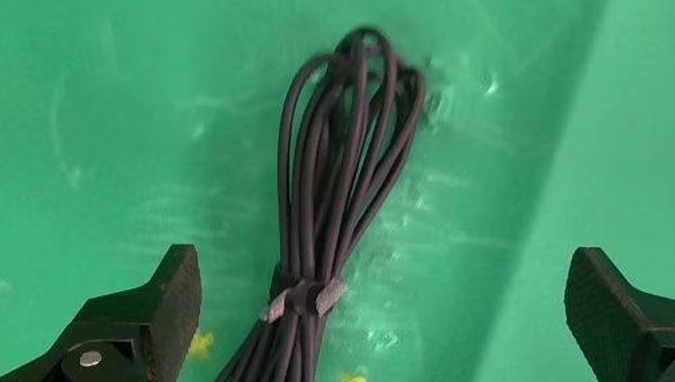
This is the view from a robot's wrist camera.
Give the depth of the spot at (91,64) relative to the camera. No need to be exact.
~21 centimeters
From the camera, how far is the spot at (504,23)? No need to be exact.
~21 centimeters
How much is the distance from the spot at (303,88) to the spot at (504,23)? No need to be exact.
~8 centimeters
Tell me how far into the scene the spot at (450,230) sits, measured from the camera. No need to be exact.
~22 centimeters
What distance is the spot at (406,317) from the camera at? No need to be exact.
~22 centimeters
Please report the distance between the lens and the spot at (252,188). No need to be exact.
~21 centimeters
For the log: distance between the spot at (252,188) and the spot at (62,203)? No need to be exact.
~7 centimeters
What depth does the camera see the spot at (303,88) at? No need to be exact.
~21 centimeters
